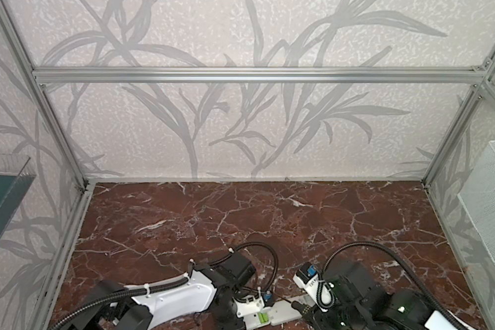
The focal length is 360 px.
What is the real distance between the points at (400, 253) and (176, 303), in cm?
75.9
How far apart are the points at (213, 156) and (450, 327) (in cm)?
87.7
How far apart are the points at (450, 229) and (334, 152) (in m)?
0.446
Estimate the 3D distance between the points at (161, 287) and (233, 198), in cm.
66.6
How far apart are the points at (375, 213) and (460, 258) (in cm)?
27.9
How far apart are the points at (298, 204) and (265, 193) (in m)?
0.117
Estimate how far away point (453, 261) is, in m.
1.057
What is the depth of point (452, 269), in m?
1.038
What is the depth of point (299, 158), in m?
1.235
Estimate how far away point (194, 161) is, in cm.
123.6
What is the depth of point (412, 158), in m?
1.231
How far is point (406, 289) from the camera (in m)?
0.570
